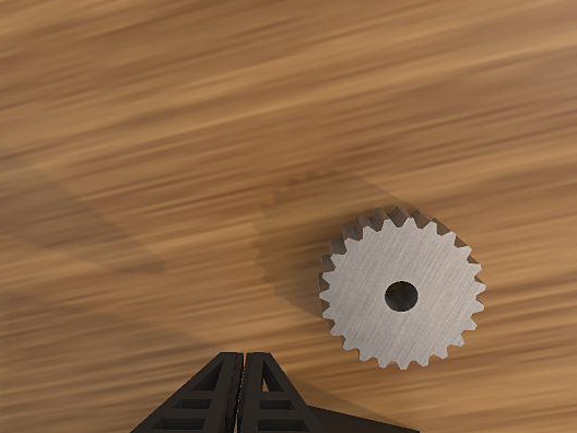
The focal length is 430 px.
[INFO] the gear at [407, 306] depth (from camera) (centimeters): 13
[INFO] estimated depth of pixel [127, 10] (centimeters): 12
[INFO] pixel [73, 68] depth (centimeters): 13
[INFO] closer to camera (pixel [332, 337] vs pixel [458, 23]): pixel [458, 23]
